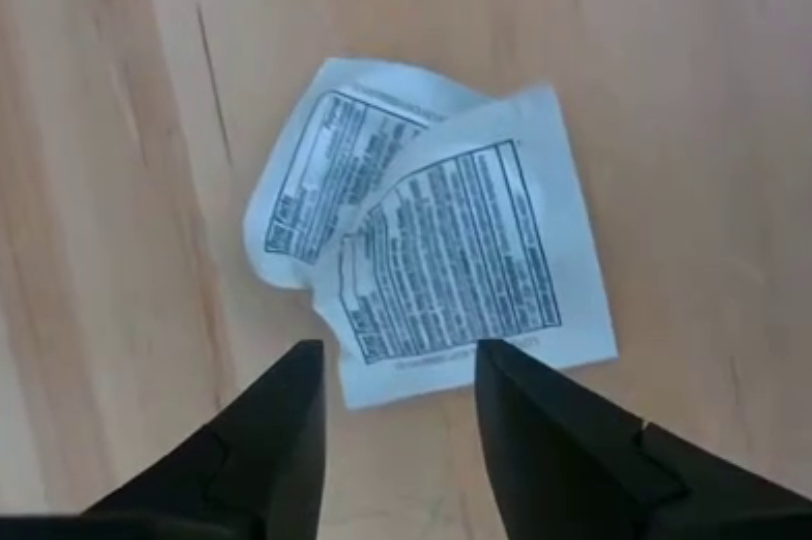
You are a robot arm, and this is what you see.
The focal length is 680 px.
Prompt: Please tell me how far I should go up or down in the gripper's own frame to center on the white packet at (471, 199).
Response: Up by 24 mm

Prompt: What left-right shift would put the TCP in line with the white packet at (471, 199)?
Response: Right by 11 mm

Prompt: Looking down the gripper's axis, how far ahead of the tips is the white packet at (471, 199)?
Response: 21 mm

